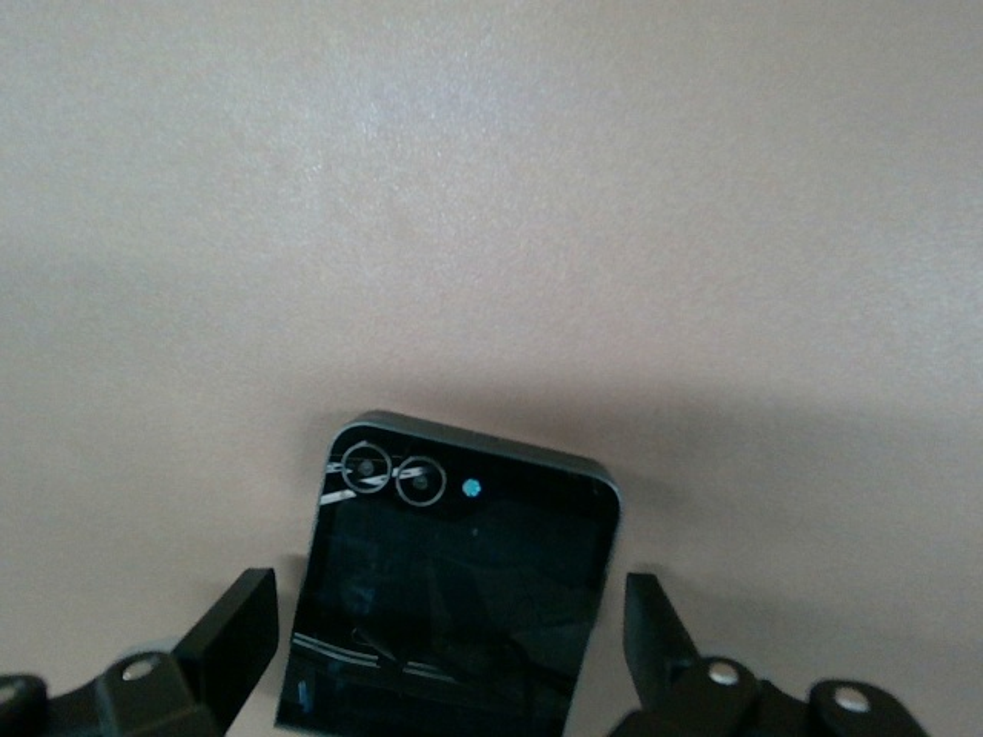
[request] In this image, is the phone @ <452, 590> less than 13 mm from the tips of the fingers?
[a] Yes
[b] No
[reply] b
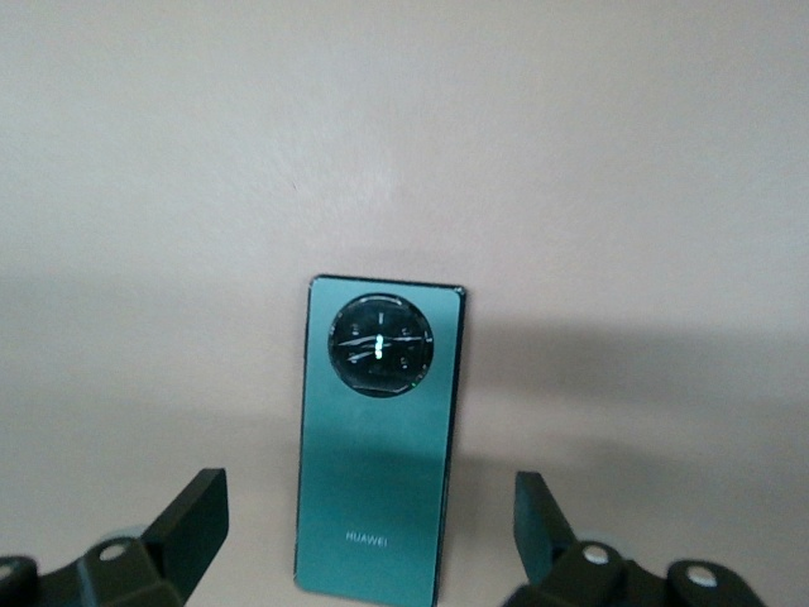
[request] In this image, is the phone @ <383, 338> less than 40 mm from the tips of the fingers?
[a] No
[b] Yes
[reply] a
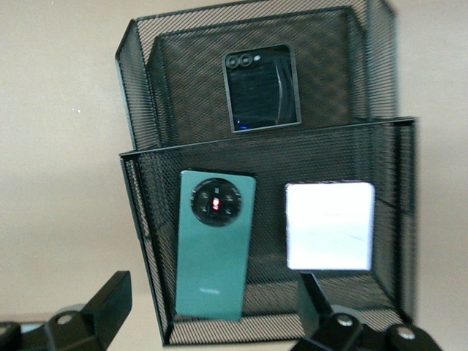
[request] In this image, is the phone @ <329, 215> less than 90 mm from the tips of the fingers?
[a] Yes
[b] No
[reply] b
